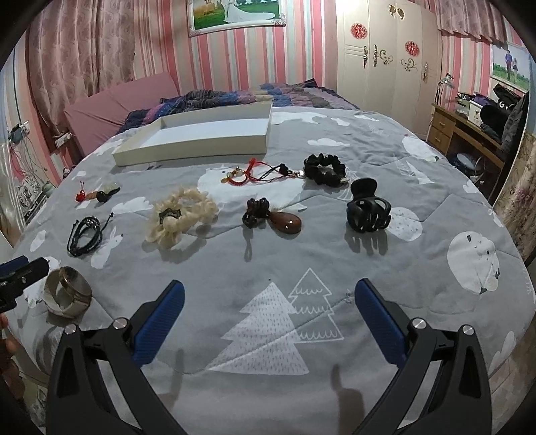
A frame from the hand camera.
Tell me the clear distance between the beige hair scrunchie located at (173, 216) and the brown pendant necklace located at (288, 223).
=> approximately 2.8 centimetres
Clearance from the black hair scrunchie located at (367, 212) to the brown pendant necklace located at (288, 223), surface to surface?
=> approximately 4.9 centimetres
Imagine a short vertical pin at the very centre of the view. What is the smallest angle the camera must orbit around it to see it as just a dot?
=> approximately 47°
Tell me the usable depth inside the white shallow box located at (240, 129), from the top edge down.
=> approximately 3.3 centimetres
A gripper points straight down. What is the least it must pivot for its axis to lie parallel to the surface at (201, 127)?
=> approximately 88°
